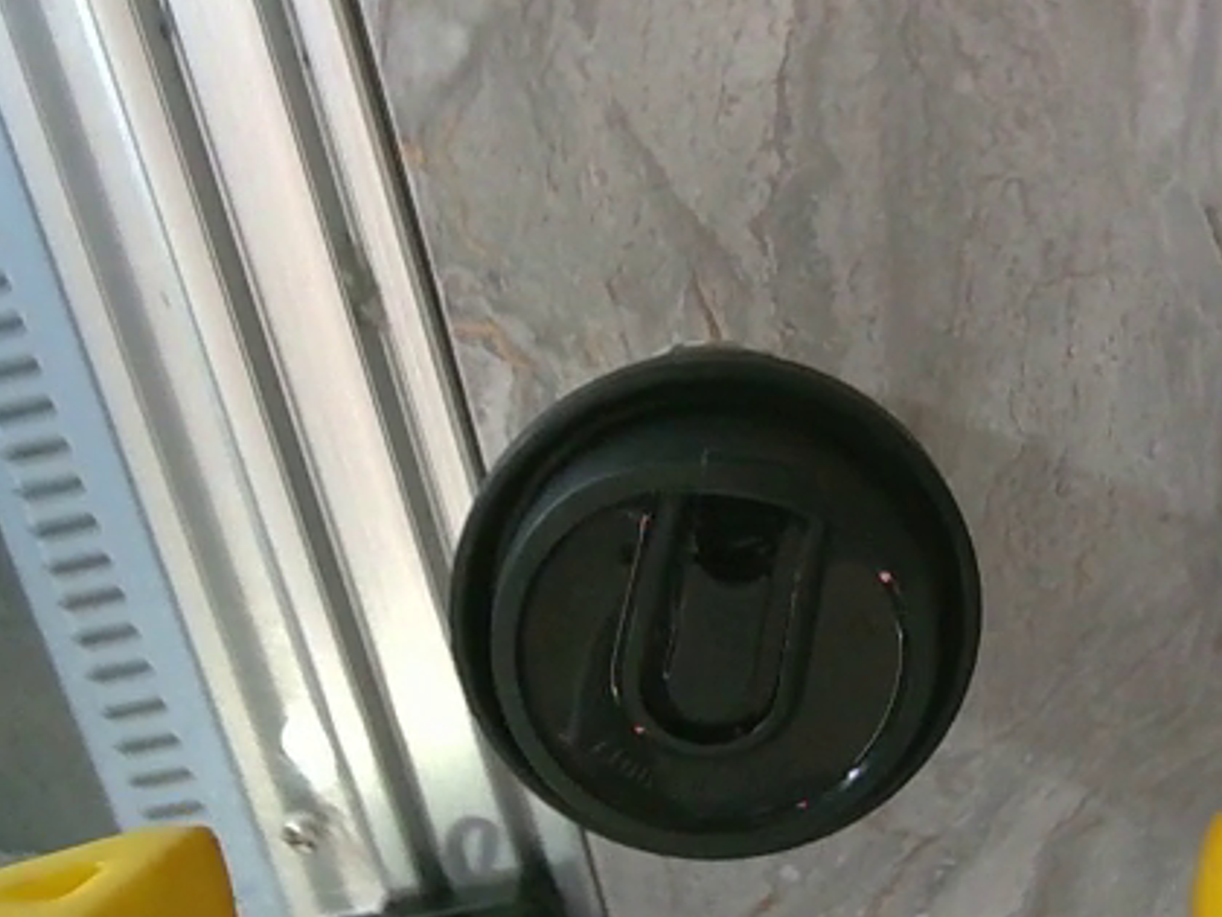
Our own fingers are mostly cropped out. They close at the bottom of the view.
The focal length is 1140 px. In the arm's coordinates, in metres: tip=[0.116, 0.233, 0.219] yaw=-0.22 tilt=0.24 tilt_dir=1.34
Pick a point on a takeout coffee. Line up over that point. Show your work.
Takeout coffee: at (714, 604)
Going straight down, the gripper lands at: (709, 565)
Gap right in the image ≈ 0.000 m
Gap up in the image ≈ -0.006 m
Image right, in the arm's axes = (cos(yaw), sin(yaw)) = (cos(-0.22), sin(-0.22)) = (0.976, -0.218)
Image up, in the arm's axes = (-sin(yaw), cos(yaw)) = (0.218, 0.976)
Move = gap right × image right + gap up × image up = 0.000 × (0.976, -0.218) + (-0.006) × (0.218, 0.976) = (-0.001, -0.006) m
Goal = tip + move = (0.116, 0.233) + (-0.001, -0.006) = (0.115, 0.227) m
Length of the move = √((-0.001)² + (-0.006)²) = 0.006 m
Lined up before moving (within 0.02 m)? 0.006 < 0.02, so yes
